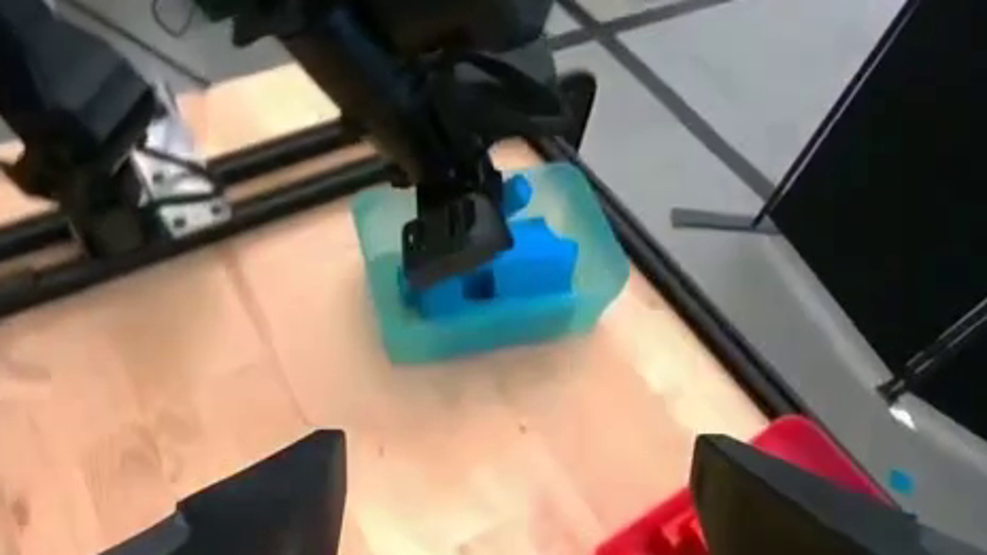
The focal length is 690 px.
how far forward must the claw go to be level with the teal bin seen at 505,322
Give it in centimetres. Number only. 37.6
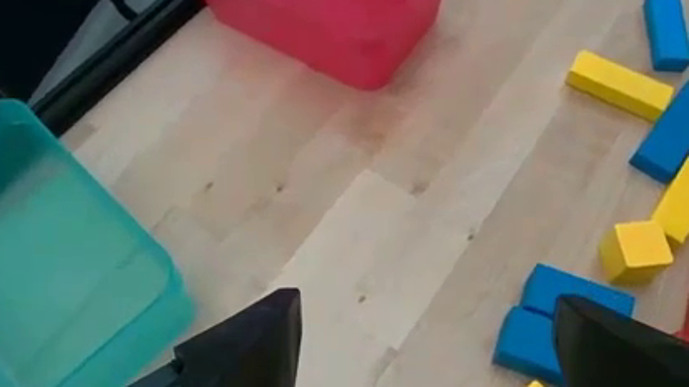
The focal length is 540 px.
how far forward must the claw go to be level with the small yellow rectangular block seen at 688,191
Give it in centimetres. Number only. 25.7
